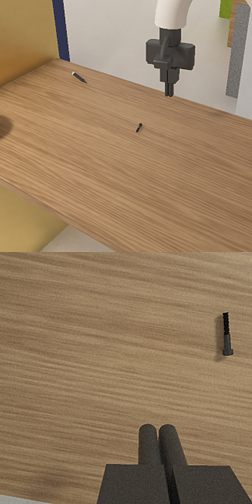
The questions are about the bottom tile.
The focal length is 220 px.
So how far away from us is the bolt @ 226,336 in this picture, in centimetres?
Maybe 18.7 cm.
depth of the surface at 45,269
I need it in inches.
Looks like 7.9 in.
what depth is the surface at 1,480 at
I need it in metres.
0.252 m, roughly.
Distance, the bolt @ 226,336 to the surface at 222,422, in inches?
They're about 3.4 in apart.
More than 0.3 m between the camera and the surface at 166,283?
nope
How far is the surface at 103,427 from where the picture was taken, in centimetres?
Its depth is about 22.5 cm.
